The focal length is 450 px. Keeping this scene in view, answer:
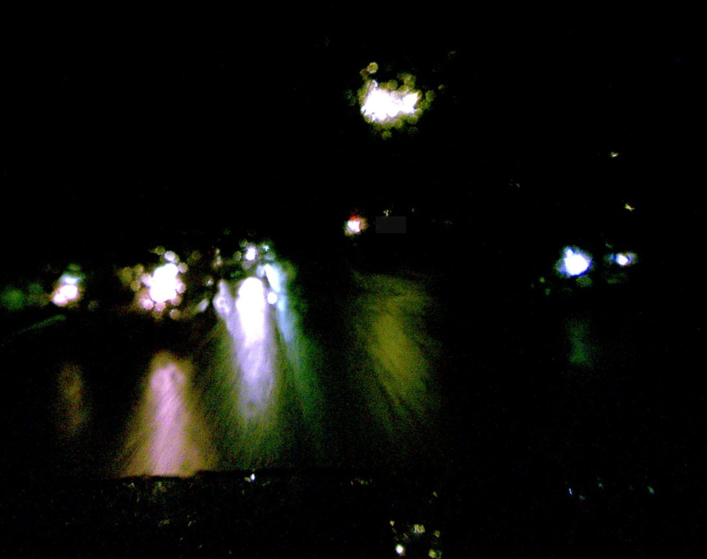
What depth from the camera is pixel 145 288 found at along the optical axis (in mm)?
6615

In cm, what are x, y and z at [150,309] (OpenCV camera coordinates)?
(-304, 46, 653)

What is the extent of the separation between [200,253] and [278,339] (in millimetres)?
2791

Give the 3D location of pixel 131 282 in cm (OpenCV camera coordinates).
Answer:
(-337, 6, 655)

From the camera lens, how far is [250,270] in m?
17.2

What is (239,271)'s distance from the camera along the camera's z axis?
16747 millimetres

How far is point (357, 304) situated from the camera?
10.4 metres

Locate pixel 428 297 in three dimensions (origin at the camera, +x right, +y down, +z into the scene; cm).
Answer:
(198, 48, 1254)

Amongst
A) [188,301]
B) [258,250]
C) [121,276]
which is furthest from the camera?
[258,250]

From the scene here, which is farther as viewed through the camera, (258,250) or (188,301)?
(258,250)

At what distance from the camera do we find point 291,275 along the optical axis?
1759cm

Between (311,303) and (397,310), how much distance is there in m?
2.19

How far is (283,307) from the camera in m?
10.0

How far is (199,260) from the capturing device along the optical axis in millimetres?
8710

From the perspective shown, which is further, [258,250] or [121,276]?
[258,250]

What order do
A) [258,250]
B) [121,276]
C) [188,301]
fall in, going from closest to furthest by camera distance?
[121,276] < [188,301] < [258,250]

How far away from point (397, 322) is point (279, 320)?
7.22 ft

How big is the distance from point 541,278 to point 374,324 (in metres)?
3.60

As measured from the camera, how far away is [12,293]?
8.28 m

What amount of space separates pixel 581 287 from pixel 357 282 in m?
6.58

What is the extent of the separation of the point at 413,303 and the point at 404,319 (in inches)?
74.2

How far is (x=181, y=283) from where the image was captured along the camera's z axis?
7.42m
